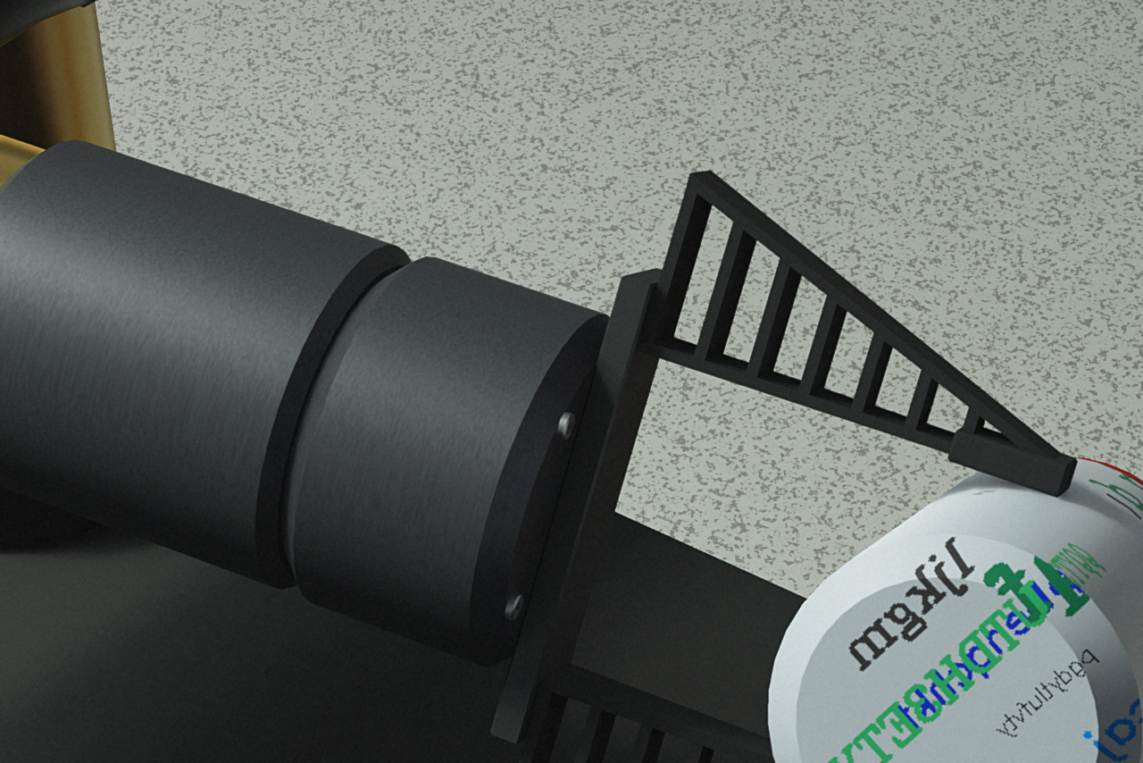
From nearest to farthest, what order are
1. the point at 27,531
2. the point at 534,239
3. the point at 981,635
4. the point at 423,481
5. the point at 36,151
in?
the point at 981,635 < the point at 423,481 < the point at 36,151 < the point at 27,531 < the point at 534,239

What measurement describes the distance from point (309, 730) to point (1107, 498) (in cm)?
22.6

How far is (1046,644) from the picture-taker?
0.492 metres

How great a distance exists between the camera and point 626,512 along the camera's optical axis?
172.6 cm

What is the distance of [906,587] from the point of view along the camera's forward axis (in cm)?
49.8

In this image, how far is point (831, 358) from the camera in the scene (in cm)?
56.9

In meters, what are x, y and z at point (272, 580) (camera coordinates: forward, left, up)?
(0.585, 0.055, -0.037)

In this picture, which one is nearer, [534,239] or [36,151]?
[36,151]

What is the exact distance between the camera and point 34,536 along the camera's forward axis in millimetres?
762

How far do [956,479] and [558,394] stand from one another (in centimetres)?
120.4

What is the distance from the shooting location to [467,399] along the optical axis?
55.4 centimetres

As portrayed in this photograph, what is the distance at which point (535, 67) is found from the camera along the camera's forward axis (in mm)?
2037

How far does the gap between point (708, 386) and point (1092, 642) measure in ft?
4.299

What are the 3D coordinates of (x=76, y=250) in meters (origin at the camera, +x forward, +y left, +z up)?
(0.576, 0.090, 0.024)

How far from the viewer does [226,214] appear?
1.913ft

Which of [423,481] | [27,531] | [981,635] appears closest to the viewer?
[981,635]

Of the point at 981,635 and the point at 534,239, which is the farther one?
the point at 534,239

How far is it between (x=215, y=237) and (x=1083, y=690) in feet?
0.601

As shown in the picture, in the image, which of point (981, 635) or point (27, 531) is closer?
point (981, 635)

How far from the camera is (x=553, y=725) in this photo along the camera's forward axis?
58.8cm

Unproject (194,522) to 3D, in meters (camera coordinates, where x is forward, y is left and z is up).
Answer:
(0.575, 0.068, -0.025)

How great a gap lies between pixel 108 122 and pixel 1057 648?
32.9 cm

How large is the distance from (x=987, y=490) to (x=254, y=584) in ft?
0.827
